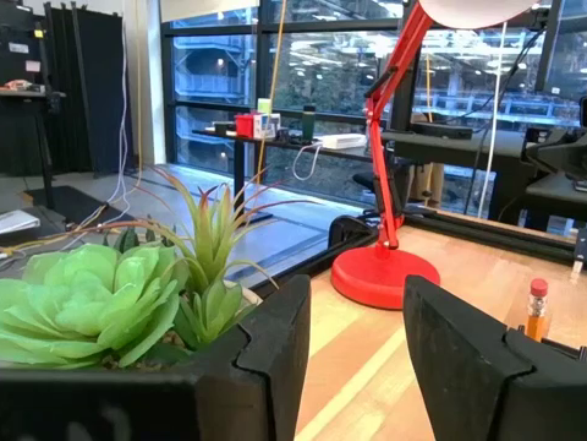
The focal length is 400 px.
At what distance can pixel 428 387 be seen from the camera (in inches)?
3.32

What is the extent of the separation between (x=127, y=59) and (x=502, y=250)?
5.10 meters

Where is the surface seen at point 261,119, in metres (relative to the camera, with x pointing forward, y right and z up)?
(2.367, -0.189, 0.597)

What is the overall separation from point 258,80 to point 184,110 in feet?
3.98

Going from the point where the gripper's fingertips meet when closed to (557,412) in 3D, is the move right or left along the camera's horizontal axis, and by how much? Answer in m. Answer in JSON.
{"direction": "right", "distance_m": 0.017}

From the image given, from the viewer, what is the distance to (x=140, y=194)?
3962 mm

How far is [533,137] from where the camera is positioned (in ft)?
1.92

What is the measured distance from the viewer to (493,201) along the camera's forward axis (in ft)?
3.25

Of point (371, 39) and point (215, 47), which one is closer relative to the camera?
point (371, 39)

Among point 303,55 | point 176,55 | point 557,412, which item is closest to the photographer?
point 557,412

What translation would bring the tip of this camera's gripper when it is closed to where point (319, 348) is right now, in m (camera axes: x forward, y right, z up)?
(0.286, 0.012, -0.108)

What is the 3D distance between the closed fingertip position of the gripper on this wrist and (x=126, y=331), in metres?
0.10

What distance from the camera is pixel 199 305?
0.18m

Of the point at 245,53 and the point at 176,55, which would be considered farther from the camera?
the point at 176,55

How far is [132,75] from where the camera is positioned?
4.82 meters

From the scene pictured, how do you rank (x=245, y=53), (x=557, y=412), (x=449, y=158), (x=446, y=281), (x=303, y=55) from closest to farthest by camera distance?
(x=557, y=412), (x=446, y=281), (x=449, y=158), (x=303, y=55), (x=245, y=53)

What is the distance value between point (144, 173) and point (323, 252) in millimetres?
4425

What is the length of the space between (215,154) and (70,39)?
1960mm

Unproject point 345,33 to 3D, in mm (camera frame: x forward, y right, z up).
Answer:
(3524, 467, 1664)

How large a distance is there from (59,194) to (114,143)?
1.18 m

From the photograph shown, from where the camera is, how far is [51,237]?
2877mm

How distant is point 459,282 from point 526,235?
25.7cm

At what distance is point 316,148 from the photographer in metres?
2.12

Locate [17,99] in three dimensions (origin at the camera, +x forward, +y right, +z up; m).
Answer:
(3.158, -2.144, 0.937)

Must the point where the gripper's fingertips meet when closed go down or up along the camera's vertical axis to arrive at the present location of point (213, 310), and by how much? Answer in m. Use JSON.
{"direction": "down", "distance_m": 0.021}

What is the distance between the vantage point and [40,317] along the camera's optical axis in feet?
0.48

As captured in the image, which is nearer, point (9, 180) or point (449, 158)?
point (449, 158)
